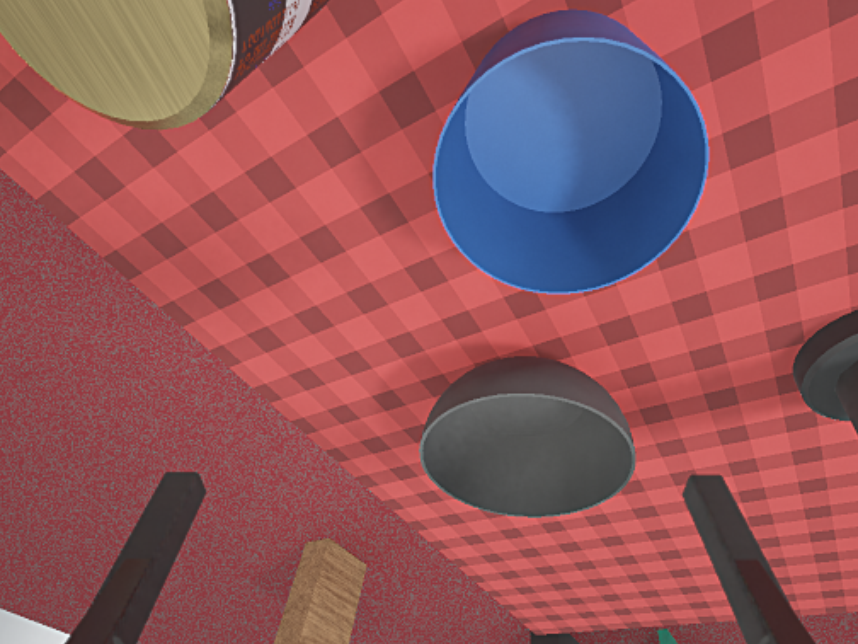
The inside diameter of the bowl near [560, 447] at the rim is 13.8 cm.
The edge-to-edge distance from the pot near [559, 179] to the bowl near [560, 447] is 7.8 cm.
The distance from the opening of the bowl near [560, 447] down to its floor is 5.6 cm.
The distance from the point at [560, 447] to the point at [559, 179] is 21.9 cm.
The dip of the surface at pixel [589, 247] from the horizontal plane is 84°.
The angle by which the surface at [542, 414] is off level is 0°.
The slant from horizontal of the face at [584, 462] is 63°.
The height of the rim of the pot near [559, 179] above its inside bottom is 6.1 cm.
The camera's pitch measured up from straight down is 42°.
